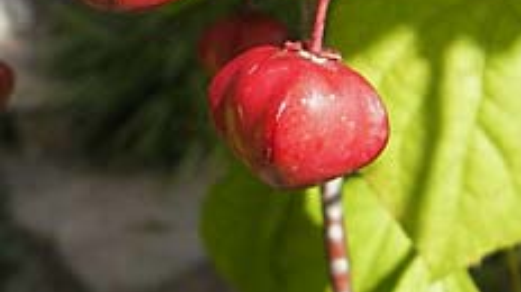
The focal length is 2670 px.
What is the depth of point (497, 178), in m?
0.22
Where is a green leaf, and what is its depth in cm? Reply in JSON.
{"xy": [495, 81], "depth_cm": 21.9}
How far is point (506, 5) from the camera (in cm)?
22.2
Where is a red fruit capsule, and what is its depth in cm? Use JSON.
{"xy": [297, 115], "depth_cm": 17.9}
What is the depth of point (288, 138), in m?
0.18
